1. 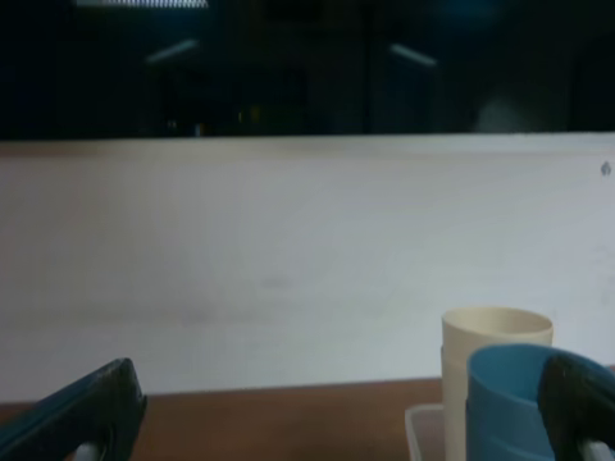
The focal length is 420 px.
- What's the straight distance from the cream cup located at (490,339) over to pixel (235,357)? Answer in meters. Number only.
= 0.456
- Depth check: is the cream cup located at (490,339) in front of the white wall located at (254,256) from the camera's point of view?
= yes
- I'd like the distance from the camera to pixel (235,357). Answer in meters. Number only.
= 0.663
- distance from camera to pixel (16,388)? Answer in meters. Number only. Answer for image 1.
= 0.668
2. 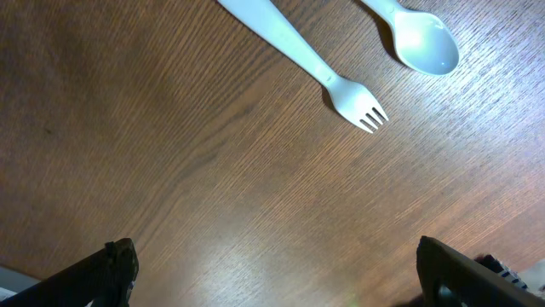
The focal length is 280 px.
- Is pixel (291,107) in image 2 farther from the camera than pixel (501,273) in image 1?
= no
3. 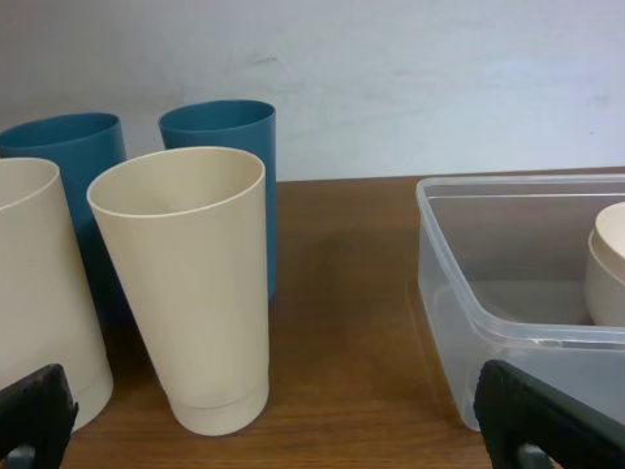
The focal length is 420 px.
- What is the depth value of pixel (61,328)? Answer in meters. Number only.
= 0.233
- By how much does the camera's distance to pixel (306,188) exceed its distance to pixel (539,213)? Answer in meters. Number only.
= 0.236
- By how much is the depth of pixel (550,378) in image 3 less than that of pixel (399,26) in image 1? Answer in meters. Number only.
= 0.430
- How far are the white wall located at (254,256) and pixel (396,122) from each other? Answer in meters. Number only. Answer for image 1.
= 0.318
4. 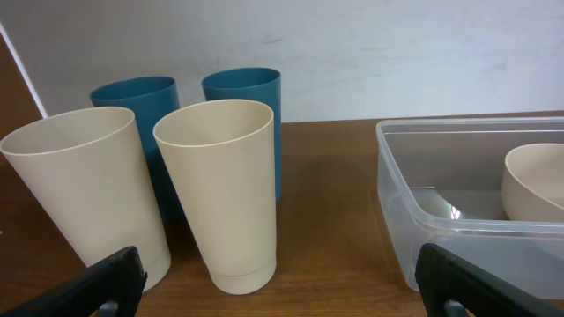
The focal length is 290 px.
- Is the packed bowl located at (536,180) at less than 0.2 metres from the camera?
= no
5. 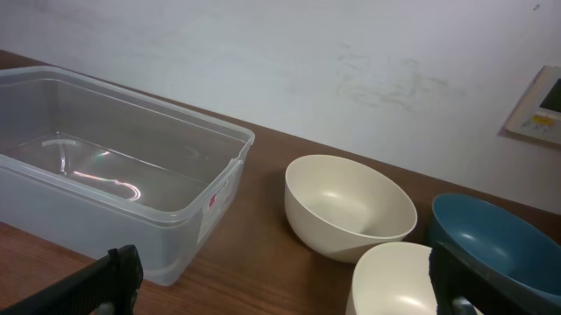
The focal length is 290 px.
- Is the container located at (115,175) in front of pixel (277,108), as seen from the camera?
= yes
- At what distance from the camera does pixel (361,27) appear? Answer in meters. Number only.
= 0.528
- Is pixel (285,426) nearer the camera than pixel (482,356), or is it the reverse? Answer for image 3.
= pixel (482,356)
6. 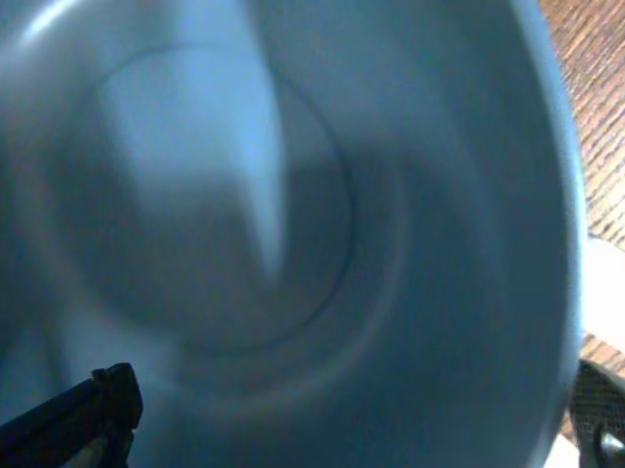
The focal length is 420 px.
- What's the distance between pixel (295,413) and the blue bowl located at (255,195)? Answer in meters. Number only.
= 0.063
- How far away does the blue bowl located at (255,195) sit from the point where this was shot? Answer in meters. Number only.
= 0.122
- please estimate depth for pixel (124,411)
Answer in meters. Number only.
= 0.095
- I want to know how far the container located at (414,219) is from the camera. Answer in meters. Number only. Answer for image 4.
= 0.221
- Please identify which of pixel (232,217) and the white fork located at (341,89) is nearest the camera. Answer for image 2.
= white fork located at (341,89)
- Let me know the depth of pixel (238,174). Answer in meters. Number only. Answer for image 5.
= 0.332
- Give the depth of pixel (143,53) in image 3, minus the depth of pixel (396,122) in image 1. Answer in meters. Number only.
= -0.143
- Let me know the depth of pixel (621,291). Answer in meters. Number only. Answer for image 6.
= 0.099
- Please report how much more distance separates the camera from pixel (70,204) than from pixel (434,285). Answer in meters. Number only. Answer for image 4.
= 0.122
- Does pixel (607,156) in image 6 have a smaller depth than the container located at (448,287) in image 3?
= yes
